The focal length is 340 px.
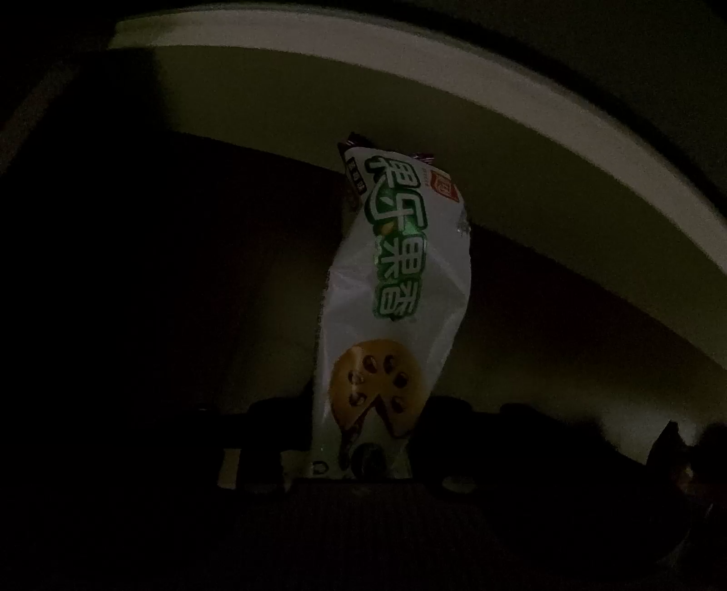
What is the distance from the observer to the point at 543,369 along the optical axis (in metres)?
0.211

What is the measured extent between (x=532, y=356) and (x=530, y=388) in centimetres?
2.2

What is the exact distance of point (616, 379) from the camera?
0.700 feet

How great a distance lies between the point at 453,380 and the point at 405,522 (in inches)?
6.36

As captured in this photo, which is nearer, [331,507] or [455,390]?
[331,507]

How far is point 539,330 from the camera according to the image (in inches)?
8.52

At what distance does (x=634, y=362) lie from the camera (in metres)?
0.217

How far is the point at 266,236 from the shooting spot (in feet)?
0.703

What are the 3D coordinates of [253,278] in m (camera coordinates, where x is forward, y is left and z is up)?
(0.208, 0.072, 0.014)

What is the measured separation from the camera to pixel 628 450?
0.657 feet

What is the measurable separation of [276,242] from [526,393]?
196 mm

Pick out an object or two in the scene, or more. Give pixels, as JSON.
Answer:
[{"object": "white snack wrapper", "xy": [390, 282]}]

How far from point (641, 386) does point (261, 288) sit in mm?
315

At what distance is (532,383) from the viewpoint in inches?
8.20

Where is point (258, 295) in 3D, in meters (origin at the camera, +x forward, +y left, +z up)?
(0.205, 0.068, 0.003)

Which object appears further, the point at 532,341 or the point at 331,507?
the point at 532,341

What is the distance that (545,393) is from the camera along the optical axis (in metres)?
0.207
